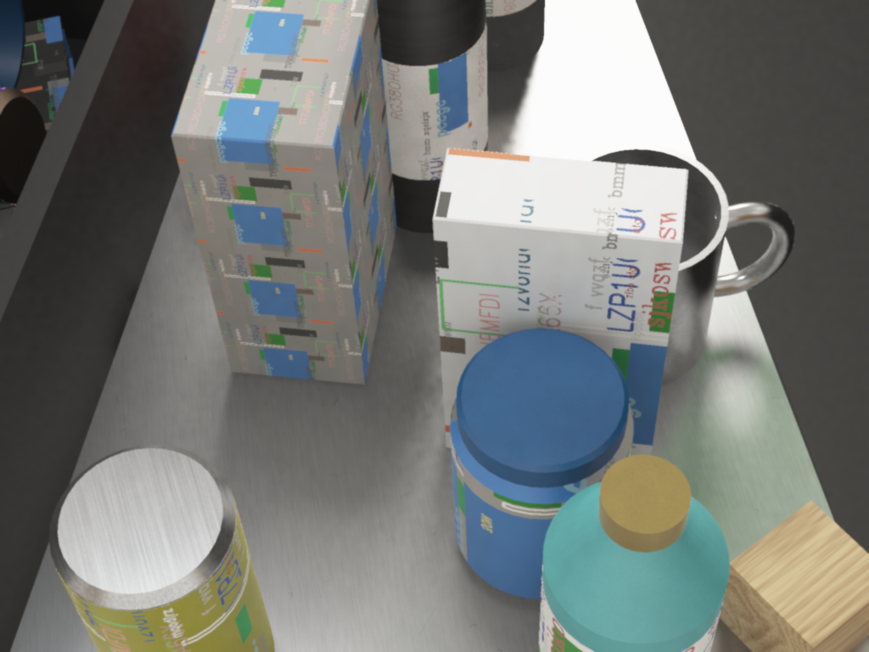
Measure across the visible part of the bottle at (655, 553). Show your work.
Actual size ≈ 6.5 cm
Endpoints: (543, 553), (728, 553)
Size in pixels = 728 − 543 = 185 px
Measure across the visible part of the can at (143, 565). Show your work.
Actual size ≈ 6.4 cm
Endpoints: (66, 588), (244, 537)
Size in pixels = √((244 − 66)² + (588 − 537)²) = 185 px
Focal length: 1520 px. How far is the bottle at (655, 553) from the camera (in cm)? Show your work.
Depth = focal length × actual size ÷ size in pixels = 1520 × 6.5 ÷ 185 = 53.4 cm
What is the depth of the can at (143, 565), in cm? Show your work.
Depth = focal length × actual size ÷ size in pixels = 1520 × 6.4 ÷ 185 = 52.6 cm
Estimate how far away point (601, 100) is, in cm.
81.5
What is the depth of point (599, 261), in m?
0.566
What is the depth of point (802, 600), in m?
0.589
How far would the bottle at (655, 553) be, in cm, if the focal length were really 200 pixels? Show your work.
Depth = focal length × actual size ÷ size in pixels = 200 × 6.5 ÷ 185 = 7.0 cm
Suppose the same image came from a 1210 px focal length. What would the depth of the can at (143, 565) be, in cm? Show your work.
Depth = focal length × actual size ÷ size in pixels = 1210 × 6.4 ÷ 185 = 41.9 cm
